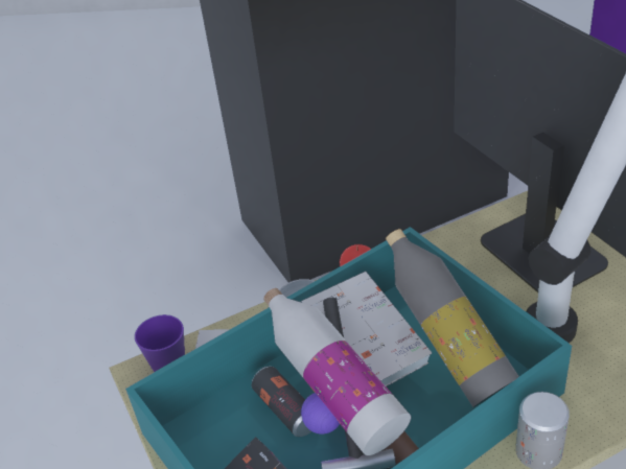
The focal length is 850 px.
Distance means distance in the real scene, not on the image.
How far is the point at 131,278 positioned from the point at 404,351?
1.44 meters

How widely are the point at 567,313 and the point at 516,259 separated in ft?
0.67

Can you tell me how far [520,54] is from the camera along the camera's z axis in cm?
150.8

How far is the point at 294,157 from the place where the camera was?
228.5 centimetres

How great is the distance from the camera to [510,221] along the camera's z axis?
1766mm

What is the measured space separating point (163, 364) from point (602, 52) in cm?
90.6

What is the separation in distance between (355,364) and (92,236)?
1758 mm

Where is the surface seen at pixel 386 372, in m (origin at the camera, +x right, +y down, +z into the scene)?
(0.120, 0.226, 1.387)

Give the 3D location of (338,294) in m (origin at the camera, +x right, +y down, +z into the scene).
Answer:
(0.044, 0.104, 1.483)

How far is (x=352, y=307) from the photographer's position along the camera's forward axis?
57.73 inches

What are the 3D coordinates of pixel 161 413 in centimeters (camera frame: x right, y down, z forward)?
(-25.4, 30.0, 144.1)

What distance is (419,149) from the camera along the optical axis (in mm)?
2486

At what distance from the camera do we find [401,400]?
1.45 meters

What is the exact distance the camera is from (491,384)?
130.0cm

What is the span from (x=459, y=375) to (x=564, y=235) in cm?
28.2

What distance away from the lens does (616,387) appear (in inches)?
56.25

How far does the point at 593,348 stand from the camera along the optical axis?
4.915 feet
